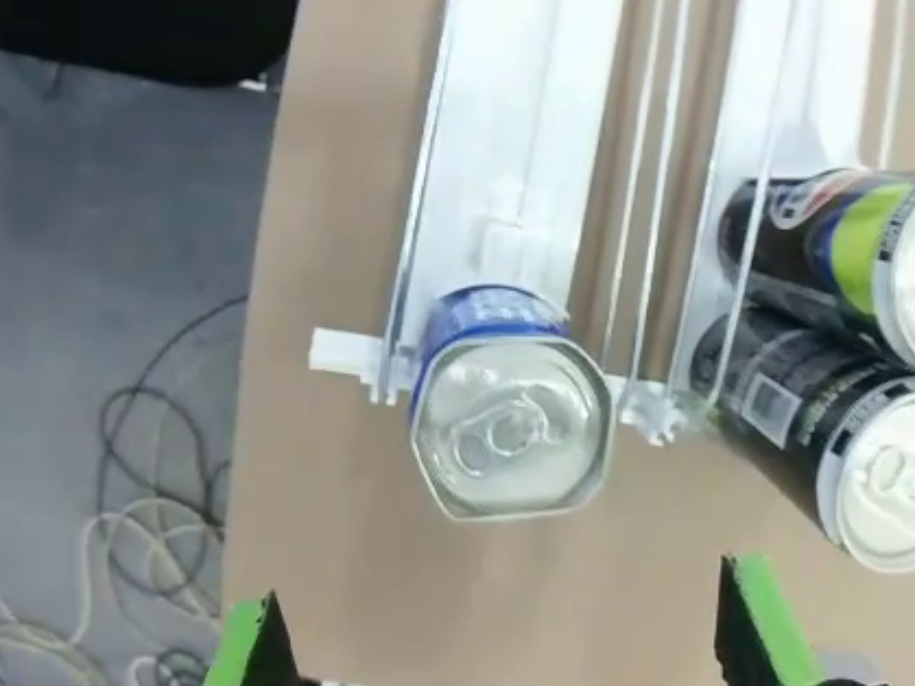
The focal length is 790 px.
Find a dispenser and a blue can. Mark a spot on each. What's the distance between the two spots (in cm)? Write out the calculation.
Dispenser: at (531, 73), depth ≈ 30.3 cm
Blue can: at (509, 411), depth ≈ 18.6 cm
Gap in the image plane ≈ 13.2 cm
Depth gap = 30.3 - 18.6 = 11.7 cm
Straight-line distance = sqrt(gap in the image plane^2 + depth gap^2) = sqrt(13.2^2 + 11.7^2) = 17.6 cm
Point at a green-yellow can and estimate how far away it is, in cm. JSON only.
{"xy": [902, 258], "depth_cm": 18.4}
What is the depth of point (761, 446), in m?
0.250
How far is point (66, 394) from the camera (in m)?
1.239
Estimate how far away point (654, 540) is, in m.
0.357
